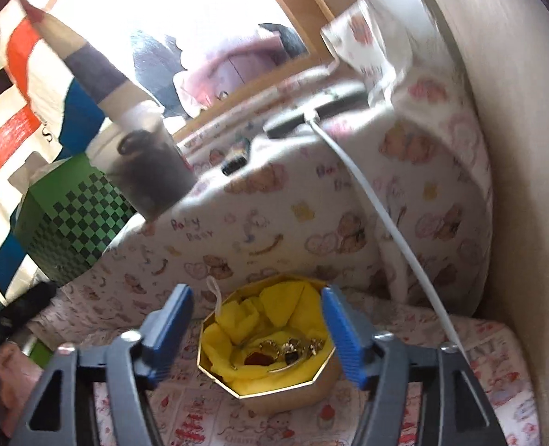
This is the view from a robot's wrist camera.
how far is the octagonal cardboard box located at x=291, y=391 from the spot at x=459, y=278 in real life roughly 21.2 cm
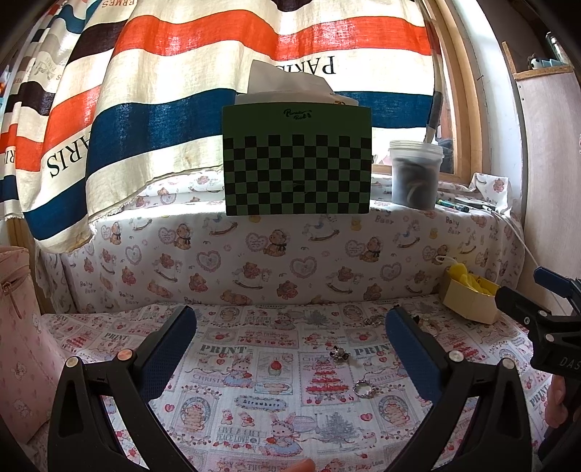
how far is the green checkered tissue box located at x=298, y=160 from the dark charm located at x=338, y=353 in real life roughly 21.9 cm
